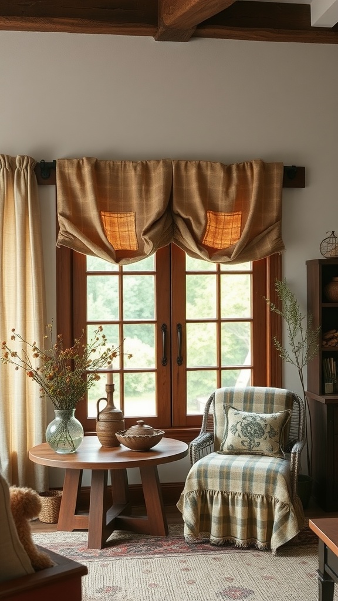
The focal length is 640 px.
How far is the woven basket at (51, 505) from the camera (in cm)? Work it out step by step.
Edges: (50, 490), (50, 524)
Real size ~ 22.2 cm
Size in the image = 524 - 490 = 34 px
Distance = focal length * real size / size in the image = 640 * 22.2 / 34 = 417.9 cm
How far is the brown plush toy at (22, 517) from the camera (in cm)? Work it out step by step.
Edges: (22, 487), (38, 570)
Real size ~ 26.9 cm
Size in the image = sqrt((38 - 22)**2 + (570 - 487)**2) = 85 px
Distance = focal length * real size / size in the image = 640 * 26.9 / 85 = 202.5 cm
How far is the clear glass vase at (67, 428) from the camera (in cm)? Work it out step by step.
Edges: (64, 410), (64, 454)
Real size ~ 26.4 cm
Size in the image = 454 - 410 = 44 px
Distance = focal length * real size / size in the image = 640 * 26.4 / 44 = 384.0 cm
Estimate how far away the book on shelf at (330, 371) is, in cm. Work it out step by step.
Edges: (330, 357), (330, 383)
Real size ~ 18.3 cm
Size in the image = 383 - 357 = 26 px
Distance = focal length * real size / size in the image = 640 * 18.3 / 26 = 450.5 cm
